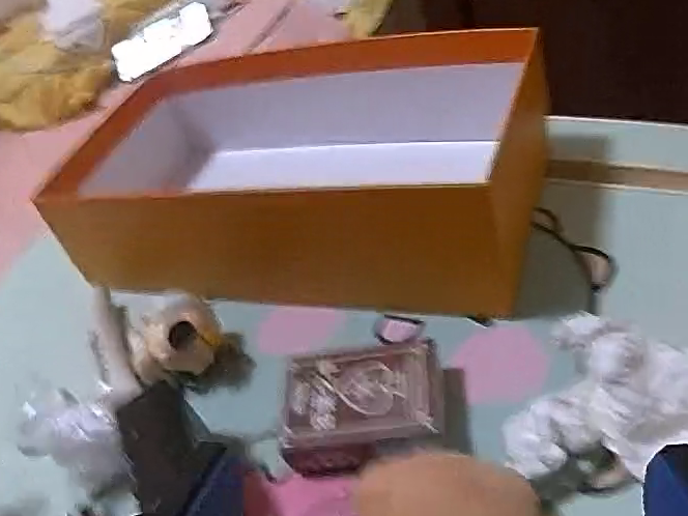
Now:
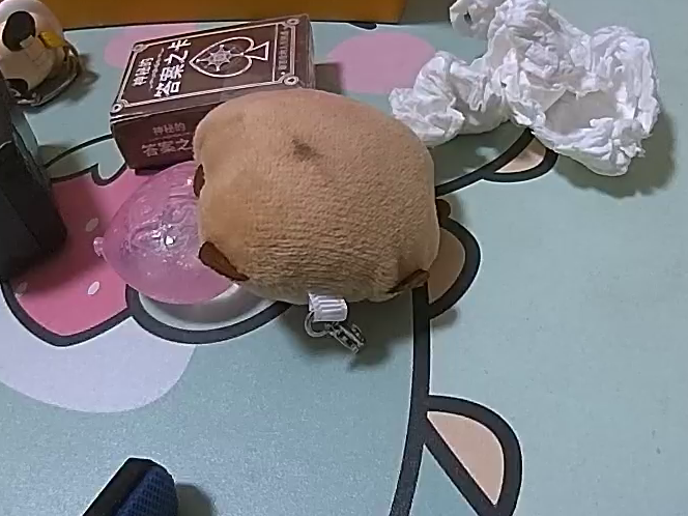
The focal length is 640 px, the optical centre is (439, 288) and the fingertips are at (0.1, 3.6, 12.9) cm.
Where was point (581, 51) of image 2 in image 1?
[660, 381]
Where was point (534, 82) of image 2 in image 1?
[620, 418]
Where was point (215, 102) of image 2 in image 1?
[365, 445]
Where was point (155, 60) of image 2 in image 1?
[310, 386]
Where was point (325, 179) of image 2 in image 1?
out of view
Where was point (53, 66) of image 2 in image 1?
[214, 358]
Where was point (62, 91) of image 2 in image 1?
[224, 374]
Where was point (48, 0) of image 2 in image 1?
[199, 288]
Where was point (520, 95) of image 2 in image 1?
[610, 427]
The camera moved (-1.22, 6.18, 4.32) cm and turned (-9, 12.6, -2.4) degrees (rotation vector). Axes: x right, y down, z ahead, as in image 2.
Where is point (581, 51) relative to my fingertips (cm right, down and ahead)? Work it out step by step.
In image 1: (660, 381)
Lens distortion: too large to triangulate
Depth by eye: about 15.3 cm
Right of the camera: about 3.6 cm
Down from the camera: about -6.1 cm
Offset = (right, down, depth) - fingertips = (3.6, -6.1, 15.3) - (0.1, 3.6, 12.9) = (3.5, -9.7, 2.4) cm
Between the fingers? no
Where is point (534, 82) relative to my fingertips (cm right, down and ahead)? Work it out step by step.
In image 1: (620, 418)
Lens distortion: too large to triangulate
Depth by eye: about 14.7 cm
Right of the camera: about 2.3 cm
Down from the camera: about -5.0 cm
Offset = (right, down, depth) - fingertips = (2.3, -5.0, 14.7) - (0.1, 3.6, 12.9) = (2.2, -8.6, 1.8) cm
Between the fingers? no
